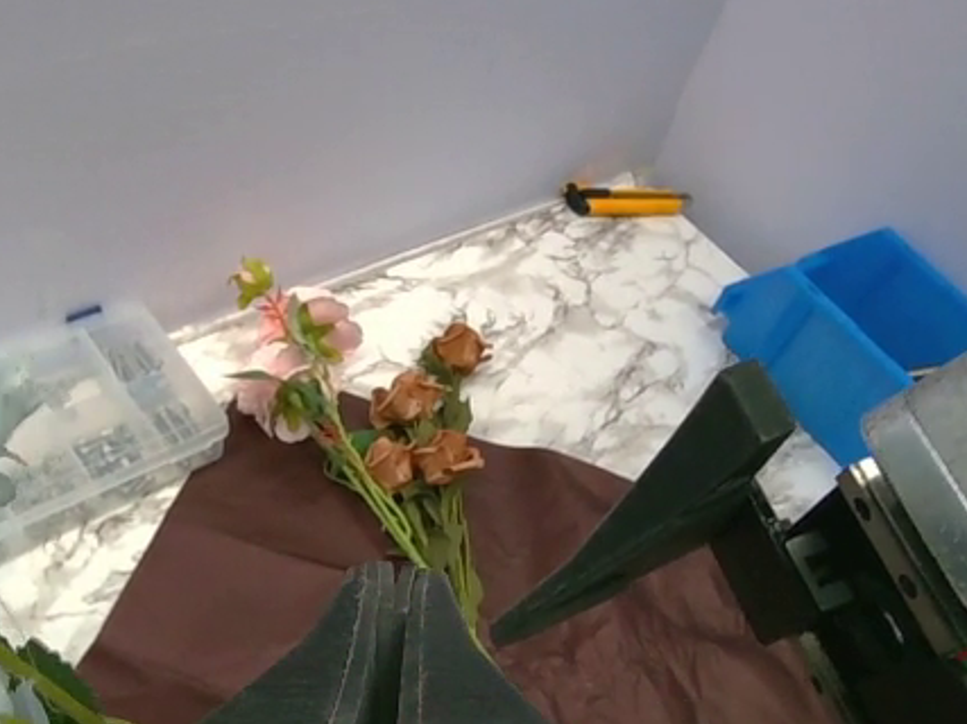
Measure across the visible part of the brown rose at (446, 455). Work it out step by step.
Real size ~ 4.1 cm
Endpoints: (419, 469), (469, 444)
Size in the image = sqrt((469 - 419)**2 + (469 - 444)**2) = 56 px
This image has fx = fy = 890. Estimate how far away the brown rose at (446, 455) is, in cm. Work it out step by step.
Distance = focal length * real size / size in the image = 890 * 4.1 / 56 = 65.2 cm
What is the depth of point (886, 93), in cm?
77.1
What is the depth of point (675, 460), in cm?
23.6
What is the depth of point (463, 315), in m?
0.79
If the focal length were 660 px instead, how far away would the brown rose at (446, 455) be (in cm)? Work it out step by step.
Distance = focal length * real size / size in the image = 660 * 4.1 / 56 = 48.3 cm
